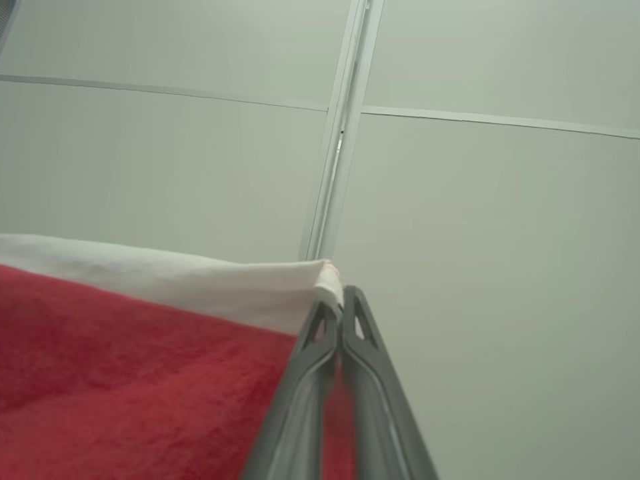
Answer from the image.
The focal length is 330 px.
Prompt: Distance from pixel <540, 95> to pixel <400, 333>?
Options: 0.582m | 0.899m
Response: 0.582m

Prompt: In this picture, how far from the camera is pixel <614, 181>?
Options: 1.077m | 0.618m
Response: 0.618m

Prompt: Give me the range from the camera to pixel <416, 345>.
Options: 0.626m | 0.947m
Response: 0.626m

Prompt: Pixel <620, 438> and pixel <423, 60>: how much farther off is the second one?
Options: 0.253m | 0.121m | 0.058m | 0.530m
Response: 0.253m

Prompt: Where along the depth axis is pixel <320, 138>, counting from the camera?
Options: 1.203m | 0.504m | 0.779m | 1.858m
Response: 0.779m

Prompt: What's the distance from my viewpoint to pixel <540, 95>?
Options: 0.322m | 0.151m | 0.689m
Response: 0.689m

